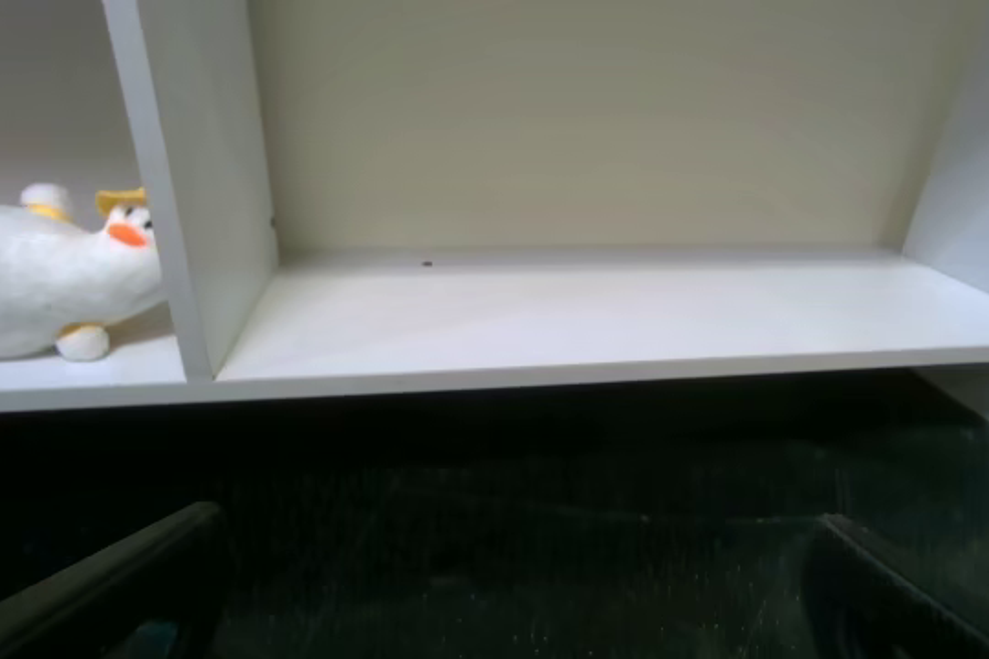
**Report the horizontal and vertical correction that brings the gripper in line with the white divider near (180, 37). Answer in cm.**
15.8 centimetres left / 6.5 centimetres up.

**Along the gripper's forward direction, how far do the fingertips have left to the white divider near (180, 37) (cm)?**
Approximately 22.7 centimetres.

**quick check: the white duck left or right of the tool tip**
Left.

